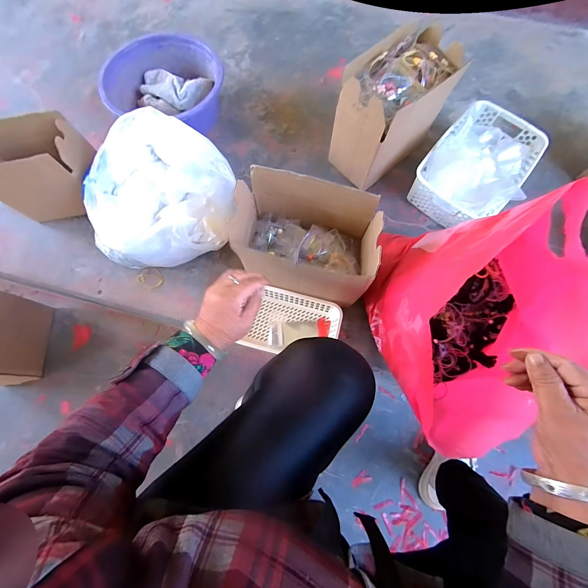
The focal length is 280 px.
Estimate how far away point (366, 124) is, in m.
0.571
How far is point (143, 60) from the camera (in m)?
0.670
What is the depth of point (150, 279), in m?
0.643
